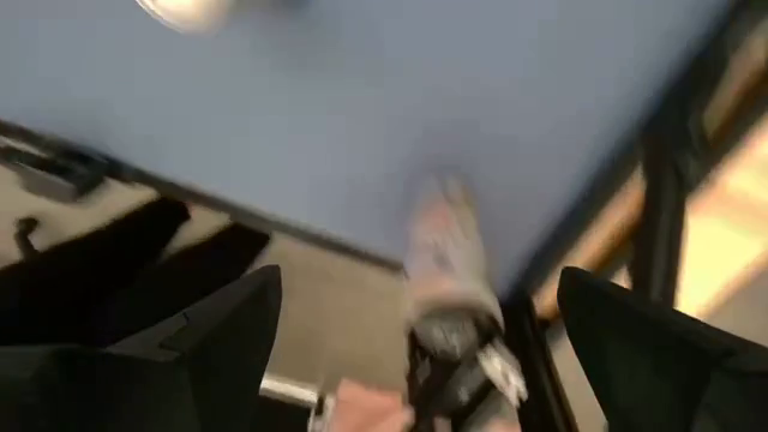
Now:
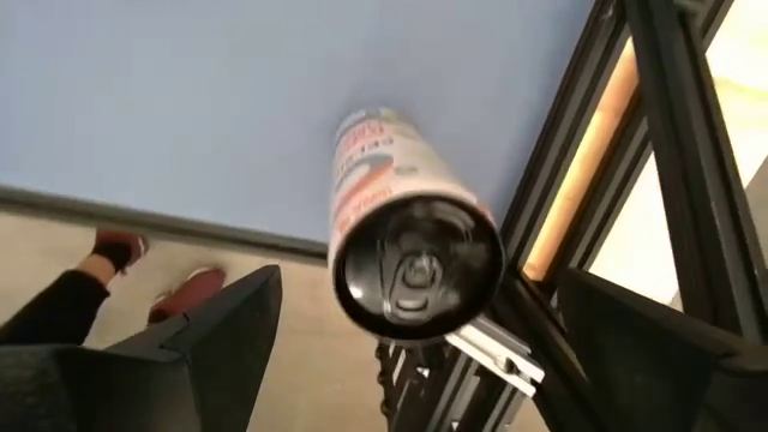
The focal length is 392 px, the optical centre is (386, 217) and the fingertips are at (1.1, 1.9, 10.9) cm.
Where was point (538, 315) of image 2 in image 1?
[531, 345]
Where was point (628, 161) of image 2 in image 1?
[616, 264]
